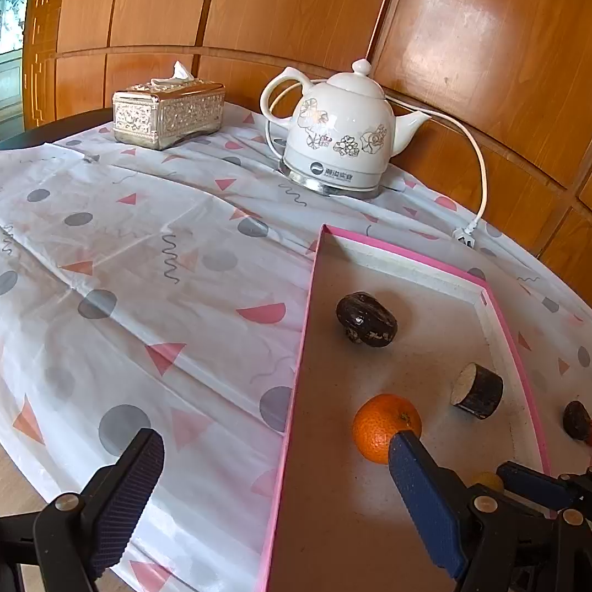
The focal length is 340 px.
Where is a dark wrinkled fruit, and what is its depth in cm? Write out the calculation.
Location: (366, 320)
Endpoints: (340, 299), (389, 343)
Size in the image = sqrt((389 - 340)**2 + (343 - 299)**2) = 66 px
Real size ~ 4.6 cm
Depth = focal length * real size / size in the image = 340 * 4.6 / 66 = 23.7 cm
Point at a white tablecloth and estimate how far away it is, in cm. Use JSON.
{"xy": [124, 265], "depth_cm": 25.4}
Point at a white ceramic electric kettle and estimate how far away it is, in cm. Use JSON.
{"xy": [336, 138], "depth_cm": 36.4}
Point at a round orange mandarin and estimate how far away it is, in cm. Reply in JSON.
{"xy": [383, 425], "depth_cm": 16.3}
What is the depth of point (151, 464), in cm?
10.1
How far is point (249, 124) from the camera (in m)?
0.56
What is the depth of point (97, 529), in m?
0.06
